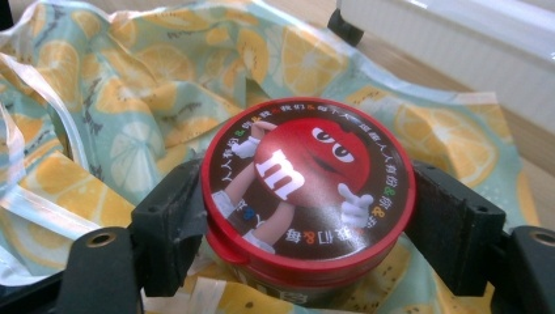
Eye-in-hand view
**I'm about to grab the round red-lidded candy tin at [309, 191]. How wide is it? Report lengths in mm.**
63 mm

